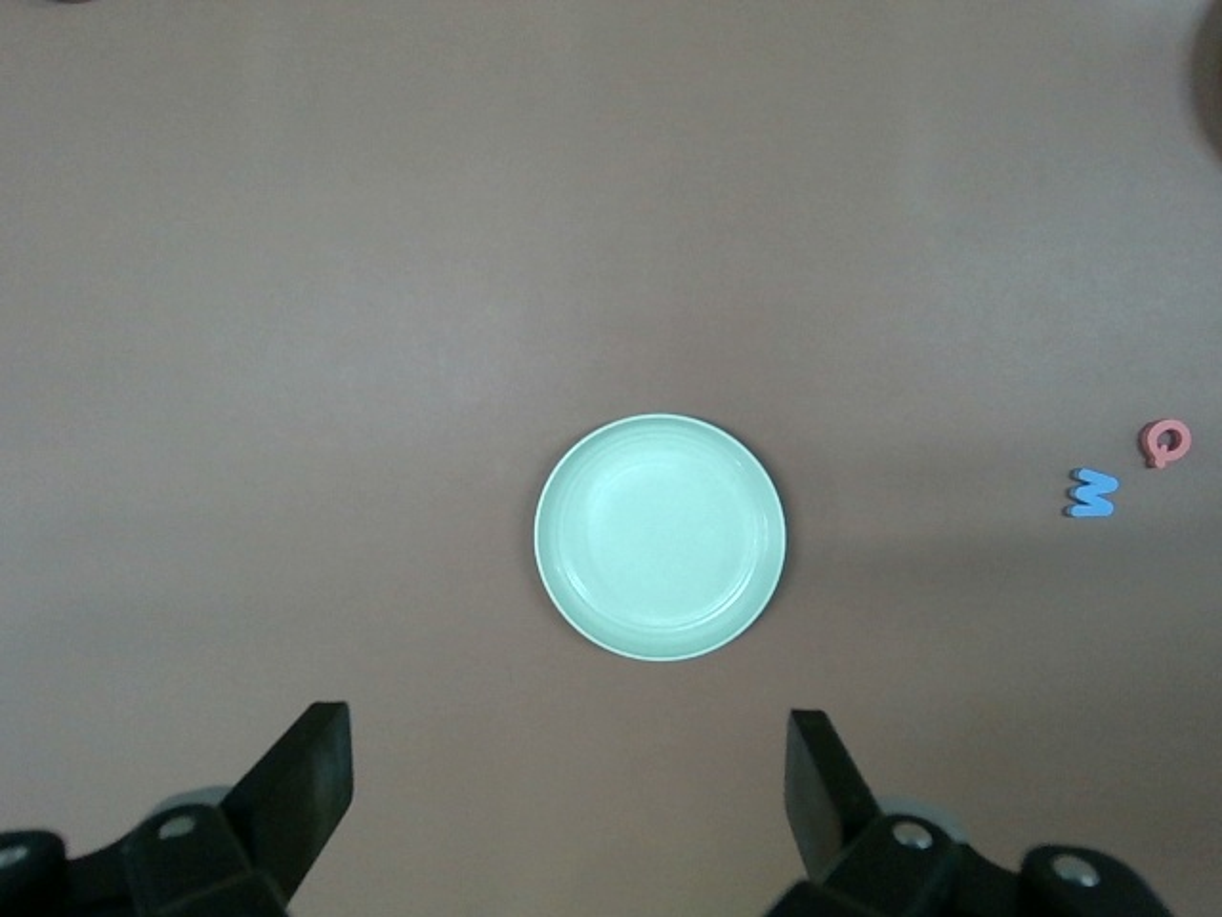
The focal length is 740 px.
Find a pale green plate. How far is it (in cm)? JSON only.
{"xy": [659, 520], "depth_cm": 60.6}
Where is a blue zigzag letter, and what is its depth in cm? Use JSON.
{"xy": [1089, 495], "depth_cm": 58.9}
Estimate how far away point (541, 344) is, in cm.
60.5
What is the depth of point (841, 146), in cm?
57.6
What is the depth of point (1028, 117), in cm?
56.6
